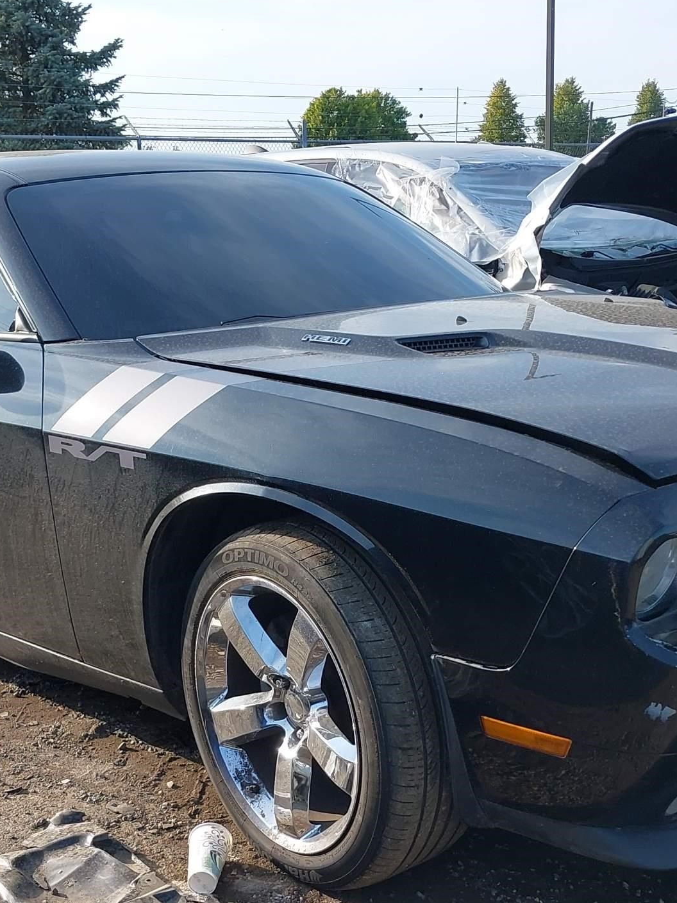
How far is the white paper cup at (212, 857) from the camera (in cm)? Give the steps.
Edge pixels: (218, 822), (194, 897)
Physical size: about 17.0 cm
Apparent size = sqrt((218 - 194)^2 + (897 - 822)^2) = 79 px
Focal length: about 1310 px
Depth = focal length * physical size / apparent size = 1310 * 17.0 / 79 = 281.9 cm
